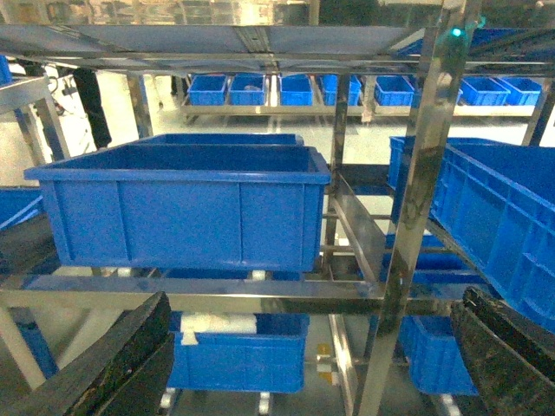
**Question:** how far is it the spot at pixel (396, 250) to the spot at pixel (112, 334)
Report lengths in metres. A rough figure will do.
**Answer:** 0.44 m

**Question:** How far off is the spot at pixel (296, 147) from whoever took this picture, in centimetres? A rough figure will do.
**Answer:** 83 cm

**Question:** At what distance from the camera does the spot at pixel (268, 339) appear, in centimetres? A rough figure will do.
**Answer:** 79 cm

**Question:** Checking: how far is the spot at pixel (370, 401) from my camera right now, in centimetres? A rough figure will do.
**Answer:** 70 cm

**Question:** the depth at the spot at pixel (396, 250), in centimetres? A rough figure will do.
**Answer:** 48 cm

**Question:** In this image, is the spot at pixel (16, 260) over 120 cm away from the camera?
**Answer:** no

